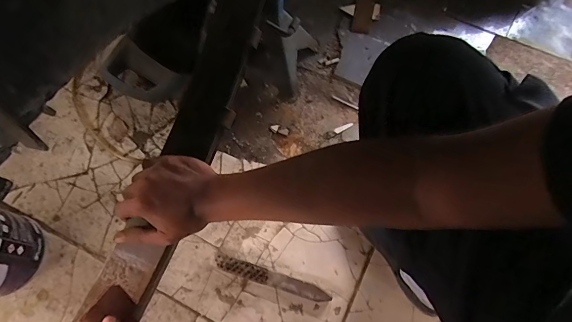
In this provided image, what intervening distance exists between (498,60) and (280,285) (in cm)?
70.4

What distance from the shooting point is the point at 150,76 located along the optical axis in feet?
2.508

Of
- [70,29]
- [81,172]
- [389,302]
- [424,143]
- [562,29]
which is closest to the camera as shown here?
[70,29]

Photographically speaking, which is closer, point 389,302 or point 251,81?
point 389,302

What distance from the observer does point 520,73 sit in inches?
32.08

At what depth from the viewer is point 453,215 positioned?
11.21 inches

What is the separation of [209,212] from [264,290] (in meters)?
0.294

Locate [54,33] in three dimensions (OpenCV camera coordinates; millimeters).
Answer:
(-125, -68, 193)

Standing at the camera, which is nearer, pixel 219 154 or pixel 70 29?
pixel 70 29

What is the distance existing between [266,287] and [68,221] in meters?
0.403

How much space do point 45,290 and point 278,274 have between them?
0.422m

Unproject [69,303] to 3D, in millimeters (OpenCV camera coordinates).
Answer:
(-387, 254, 639)

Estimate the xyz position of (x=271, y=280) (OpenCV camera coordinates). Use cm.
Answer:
(-2.7, 21.7, 65.3)

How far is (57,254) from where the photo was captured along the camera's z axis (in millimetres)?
669

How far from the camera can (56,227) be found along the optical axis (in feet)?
2.247

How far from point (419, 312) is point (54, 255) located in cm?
67.9

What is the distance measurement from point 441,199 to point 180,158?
12.43 inches

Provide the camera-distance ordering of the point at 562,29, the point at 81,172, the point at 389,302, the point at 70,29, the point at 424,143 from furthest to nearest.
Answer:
the point at 562,29 > the point at 81,172 > the point at 389,302 > the point at 424,143 > the point at 70,29

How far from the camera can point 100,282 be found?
440 millimetres

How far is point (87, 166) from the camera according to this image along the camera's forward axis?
0.727 meters

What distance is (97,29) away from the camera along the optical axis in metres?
0.220

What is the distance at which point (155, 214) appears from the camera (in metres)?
0.423

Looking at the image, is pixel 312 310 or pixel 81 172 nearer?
pixel 312 310
